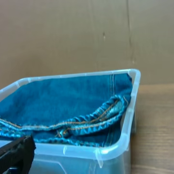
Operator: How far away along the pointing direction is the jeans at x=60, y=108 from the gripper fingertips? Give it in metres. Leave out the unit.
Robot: 0.205
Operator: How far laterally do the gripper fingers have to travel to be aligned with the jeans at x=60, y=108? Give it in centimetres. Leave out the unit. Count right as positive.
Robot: -9.7
